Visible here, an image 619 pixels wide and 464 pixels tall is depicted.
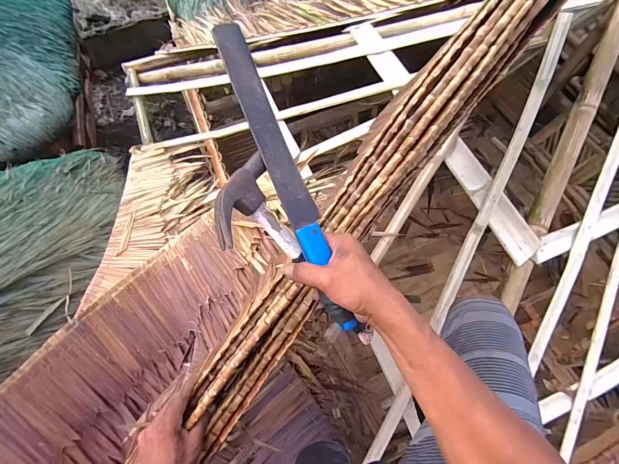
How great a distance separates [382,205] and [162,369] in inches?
47.33

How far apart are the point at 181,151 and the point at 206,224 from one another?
24.98 inches

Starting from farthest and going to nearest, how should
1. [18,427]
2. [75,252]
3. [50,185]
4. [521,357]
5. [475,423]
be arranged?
1. [50,185]
2. [75,252]
3. [18,427]
4. [521,357]
5. [475,423]

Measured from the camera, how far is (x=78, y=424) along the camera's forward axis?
1111 mm

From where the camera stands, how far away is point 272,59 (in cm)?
160.1

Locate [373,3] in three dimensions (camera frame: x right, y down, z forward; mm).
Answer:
(274, -992, 1450)

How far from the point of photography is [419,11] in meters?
1.319

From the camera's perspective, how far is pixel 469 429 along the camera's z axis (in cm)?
29.0

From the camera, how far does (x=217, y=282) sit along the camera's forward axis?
121.2 centimetres

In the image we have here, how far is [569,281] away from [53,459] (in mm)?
1653

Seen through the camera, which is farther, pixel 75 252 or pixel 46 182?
pixel 46 182

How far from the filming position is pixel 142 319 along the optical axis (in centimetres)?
127.6

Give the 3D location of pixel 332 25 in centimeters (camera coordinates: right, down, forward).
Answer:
(10.4, -95.5, 153.3)

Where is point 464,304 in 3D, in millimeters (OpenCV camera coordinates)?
(270, 127, 578)

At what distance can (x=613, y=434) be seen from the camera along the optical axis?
1.258 metres

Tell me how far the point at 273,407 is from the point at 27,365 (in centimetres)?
87.1

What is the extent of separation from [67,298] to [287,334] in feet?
4.184

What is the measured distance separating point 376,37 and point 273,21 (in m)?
0.758

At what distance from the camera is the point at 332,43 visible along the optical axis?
1402 millimetres

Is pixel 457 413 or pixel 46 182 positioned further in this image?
pixel 46 182

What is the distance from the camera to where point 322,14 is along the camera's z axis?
161.4cm

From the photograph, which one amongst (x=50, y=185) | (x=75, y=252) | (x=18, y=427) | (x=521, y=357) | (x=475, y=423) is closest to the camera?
(x=475, y=423)
